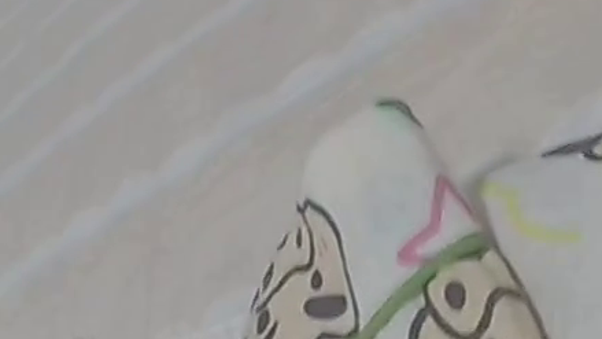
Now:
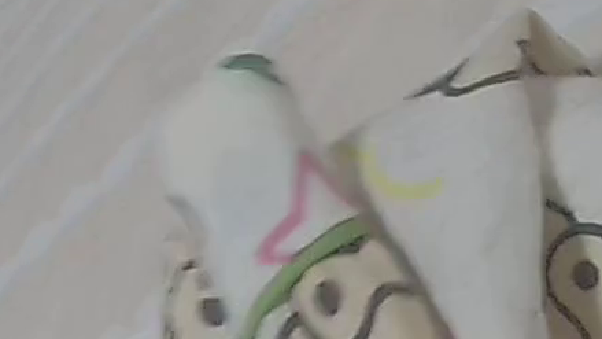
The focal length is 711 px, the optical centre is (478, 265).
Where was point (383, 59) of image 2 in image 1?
[486, 104]
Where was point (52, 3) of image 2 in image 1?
out of view
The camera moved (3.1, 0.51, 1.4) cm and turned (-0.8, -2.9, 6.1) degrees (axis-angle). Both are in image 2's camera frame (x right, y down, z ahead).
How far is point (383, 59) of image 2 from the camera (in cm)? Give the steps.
Same point in image 1: (486, 104)
Lens distortion: small
Corrected for the turn = (486, 104) rotated by (0.8, 2.9, -6.1) degrees = (504, 91)
Disparity in x = 504 - 383 = 121 px
Pixels from centre = 504 - 478 = 26 px
Depth = (focal length · move right - pixels from centre · move ahead) / disparity = (711 · 3.1 - 26 · 1.4) / 121 = (2204.1 - 36.4) / 121 = 2167.7 / 121 = 17.9 cm
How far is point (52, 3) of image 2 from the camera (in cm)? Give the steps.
Same point in image 1: out of view, so can't triangulate
Depth by eye ≈ 40.4 cm
